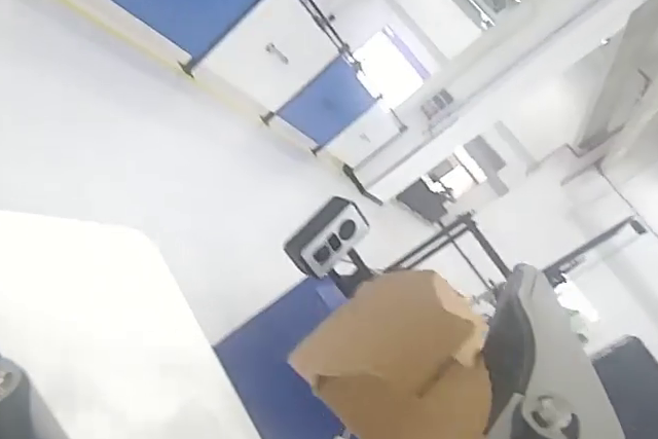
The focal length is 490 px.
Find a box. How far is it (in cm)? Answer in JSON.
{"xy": [398, 367], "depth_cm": 22.0}
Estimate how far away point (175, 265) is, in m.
2.27
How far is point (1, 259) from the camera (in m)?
0.54
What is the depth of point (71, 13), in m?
3.02
